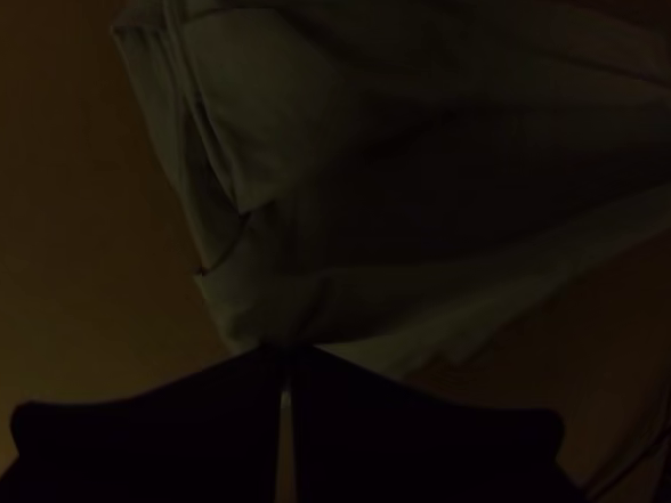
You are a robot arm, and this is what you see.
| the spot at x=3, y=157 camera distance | 187 mm |
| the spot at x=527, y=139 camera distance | 268 mm |
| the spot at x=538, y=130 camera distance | 271 mm |
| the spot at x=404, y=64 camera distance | 227 mm |
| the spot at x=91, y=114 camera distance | 202 mm |
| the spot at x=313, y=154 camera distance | 205 mm |
